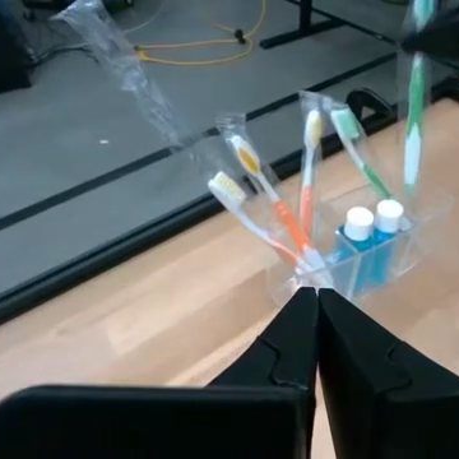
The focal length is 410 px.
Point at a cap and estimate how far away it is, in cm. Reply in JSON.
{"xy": [357, 227], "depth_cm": 35.6}
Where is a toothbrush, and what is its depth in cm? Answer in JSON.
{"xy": [343, 120], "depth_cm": 35.0}
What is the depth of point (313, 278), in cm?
35.2
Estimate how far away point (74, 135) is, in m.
2.116
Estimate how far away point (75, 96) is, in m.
2.394
